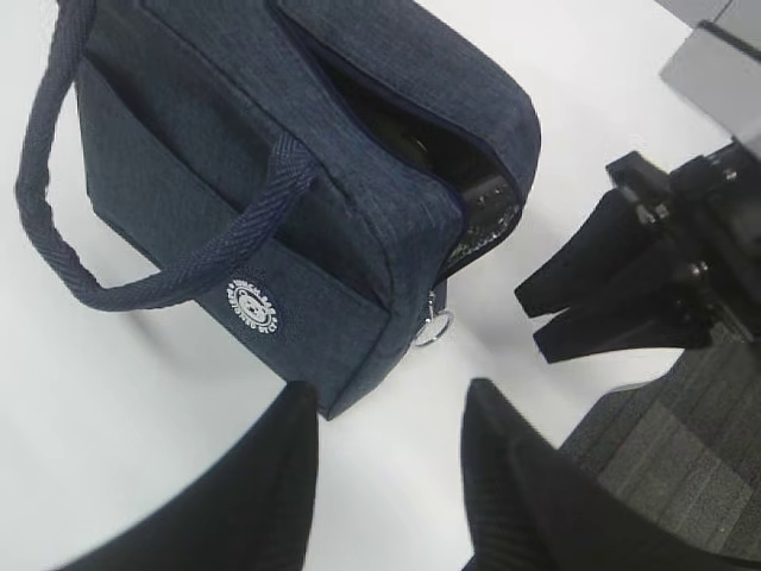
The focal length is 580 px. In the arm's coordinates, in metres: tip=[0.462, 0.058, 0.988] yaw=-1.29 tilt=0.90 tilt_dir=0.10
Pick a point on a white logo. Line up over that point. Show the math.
White logo: pixel (252, 306)
Going straight down, the gripper lands at: (289, 542)
Error right in the image ≈ -0.037 m
Error up in the image ≈ 0.107 m
Image right, in the arm's axes = (cos(yaw), sin(yaw)) = (cos(-1.29), sin(-1.29)) = (0.277, -0.961)
Image up, in the arm's axes = (-sin(yaw), cos(yaw)) = (0.961, 0.277)
Move = error right · image right + error up · image up = -0.037 · (0.277, -0.961) + 0.107 · (0.961, 0.277) = (0.093, 0.065) m
Goal = tip + move = (0.462, 0.058) + (0.093, 0.065) = (0.555, 0.123) m
Length of the move = √(0.093² + 0.065²) = 0.113 m
Lined up before moving (within 0.02 m)? 0.113 ≥ 0.02, so no
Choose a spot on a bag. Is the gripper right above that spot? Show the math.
Bag: pixel (310, 159)
Going straight down, the gripper lands at: (289, 542)
Error right in the image ≈ -0.019 m (as if seen from straight overhead; perspective puts the point's pixel right of the landing spot)
Error up in the image ≈ 0.113 m
Image right, in the arm's axes = (cos(yaw), sin(yaw)) = (cos(-1.29), sin(-1.29)) = (0.277, -0.961)
Image up, in the arm's axes = (-sin(yaw), cos(yaw)) = (0.961, 0.277)
Move = error right · image right + error up · image up = -0.019 · (0.277, -0.961) + 0.113 · (0.961, 0.277) = (0.103, 0.050) m
Goal = tip + move = (0.462, 0.058) + (0.103, 0.050) = (0.565, 0.108) m
Length of the move = √(0.103² + 0.050²) = 0.114 m
Lined up (within 0.02 m)? 0.114 ≥ 0.02, so no
